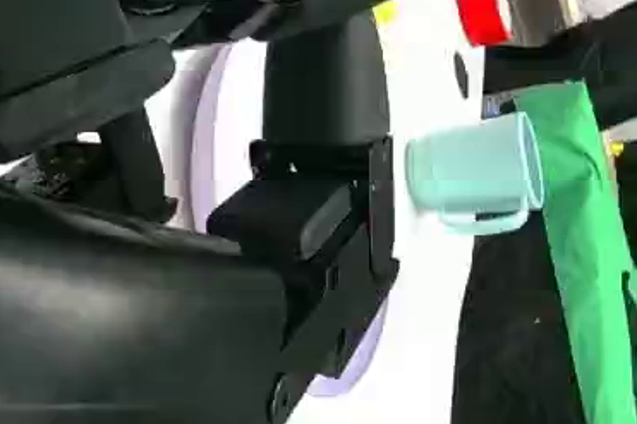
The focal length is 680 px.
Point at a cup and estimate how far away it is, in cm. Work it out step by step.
Position in the image: (474, 175)
Edge pixels: (463, 128), (490, 234)
Apparent size = sqrt((490 - 463)^2 + (234 - 128)^2) = 109 px
Actual size ≈ 9.0 cm
Depth = focal length * actual size / apparent size = 680 * 9.0 / 109 = 56.1 cm
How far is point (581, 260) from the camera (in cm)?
97.1
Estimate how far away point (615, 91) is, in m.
1.380
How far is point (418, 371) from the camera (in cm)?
49.7
